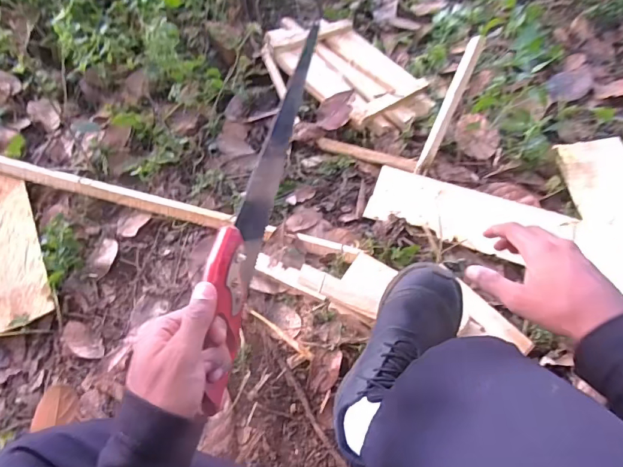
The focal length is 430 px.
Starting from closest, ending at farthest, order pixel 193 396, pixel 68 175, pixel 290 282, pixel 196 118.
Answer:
pixel 193 396 → pixel 290 282 → pixel 68 175 → pixel 196 118

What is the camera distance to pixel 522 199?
0.759 m

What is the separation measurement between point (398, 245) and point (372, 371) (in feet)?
0.852

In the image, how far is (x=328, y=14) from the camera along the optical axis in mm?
1047

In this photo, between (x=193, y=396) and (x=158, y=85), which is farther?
(x=158, y=85)

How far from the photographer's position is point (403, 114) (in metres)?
0.888

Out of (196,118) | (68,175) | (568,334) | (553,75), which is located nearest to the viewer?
(568,334)

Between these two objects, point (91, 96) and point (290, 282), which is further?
point (91, 96)

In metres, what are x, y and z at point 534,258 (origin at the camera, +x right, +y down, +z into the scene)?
(0.196, 0.022, 0.381)

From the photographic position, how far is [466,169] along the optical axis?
813mm

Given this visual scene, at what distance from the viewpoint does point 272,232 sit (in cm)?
72.6

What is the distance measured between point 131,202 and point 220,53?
1.263 ft

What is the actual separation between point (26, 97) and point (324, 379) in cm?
81.6

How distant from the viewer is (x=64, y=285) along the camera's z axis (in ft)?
2.271

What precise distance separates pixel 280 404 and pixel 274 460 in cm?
7.2

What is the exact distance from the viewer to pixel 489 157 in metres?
0.809

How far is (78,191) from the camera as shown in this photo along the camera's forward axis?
2.496 feet

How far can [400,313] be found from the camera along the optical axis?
1.743ft

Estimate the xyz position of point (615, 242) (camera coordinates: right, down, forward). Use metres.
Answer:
(0.494, 0.015, 0.705)

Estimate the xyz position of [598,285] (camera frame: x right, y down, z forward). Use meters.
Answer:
(0.230, 0.042, 0.348)

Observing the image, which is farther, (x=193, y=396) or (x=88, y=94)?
(x=88, y=94)

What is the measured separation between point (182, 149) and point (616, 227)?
0.762m

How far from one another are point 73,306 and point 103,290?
0.049 meters
